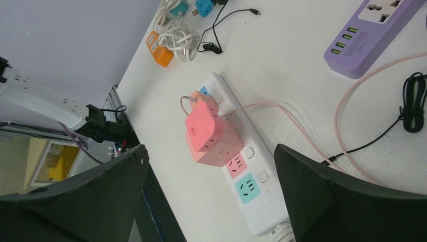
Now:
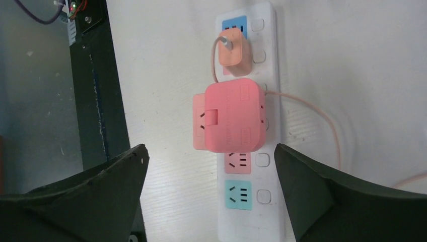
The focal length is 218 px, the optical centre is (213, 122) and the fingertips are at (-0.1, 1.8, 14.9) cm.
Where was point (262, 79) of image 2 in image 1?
[226, 109]
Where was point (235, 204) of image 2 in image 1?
[248, 196]
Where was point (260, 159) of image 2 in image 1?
[247, 153]
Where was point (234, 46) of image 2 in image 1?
[197, 99]
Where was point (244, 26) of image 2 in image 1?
[205, 91]
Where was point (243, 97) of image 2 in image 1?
[200, 111]
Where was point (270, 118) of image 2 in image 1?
[241, 126]
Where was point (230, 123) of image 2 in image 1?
[199, 128]
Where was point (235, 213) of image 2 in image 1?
[251, 202]
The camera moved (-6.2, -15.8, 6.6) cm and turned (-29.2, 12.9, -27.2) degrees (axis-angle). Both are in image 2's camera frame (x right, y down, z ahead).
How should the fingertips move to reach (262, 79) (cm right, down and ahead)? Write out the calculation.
Same point in image 1: (226, 109)
Lens distortion: small
With the camera's turn undone = (226, 109) rotated by (29.2, -12.9, 27.2) degrees = (211, -17)
Disparity in y = -17 − 79 = -96 px
Pixels from centre = -17 − 122 = -139 px
Depth = (focal length × move down − pixels from centre × move ahead) / disparity = (218 × (-15.8) − (-139) × 6.6) / (-96) = (-3444.4 − (-917.4)) / (-96) = -2527 / (-96) = 26.3 cm
Right of the camera = (x − centre x) × depth / focal length = (262 − 213) × 26.3 / 218 = 5.9 cm
Down from the camera = (y − centre y) × depth / focal length = (79 − 122) × 26.3 / 218 = -5.2 cm
Offset = (right, down, depth) − fingertips = (5.9, -5.2, 26.3) − (-0.1, 1.8, 14.9) = (6.0, -7.0, 11.4) cm
Between the fingers? no
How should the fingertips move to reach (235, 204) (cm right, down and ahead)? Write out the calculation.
Same point in image 1: (248, 196)
Lens distortion: small
With the camera's turn undone = (248, 196) rotated by (29.2, -12.9, 27.2) degrees = (189, 81)
Disparity in y = 81 − 204 = -123 px
Pixels from centre = 81 − 122 = -41 px
Depth = (focal length × move down − pixels from centre × move ahead) / disparity = (218 × (-15.8) − (-41) × 6.6) / (-123) = (-3444.4 − (-270.6)) / (-123) = -3173.8 / (-123) = 25.8 cm
Right of the camera = (x − centre x) × depth / focal length = (235 − 213) × 25.8 / 218 = 2.6 cm
Down from the camera = (y − centre y) × depth / focal length = (204 − 122) × 25.8 / 218 = 9.7 cm
Offset = (right, down, depth) − fingertips = (2.6, 9.7, 25.8) − (-0.1, 1.8, 14.9) = (2.7, 7.9, 10.9) cm
Between the fingers? no
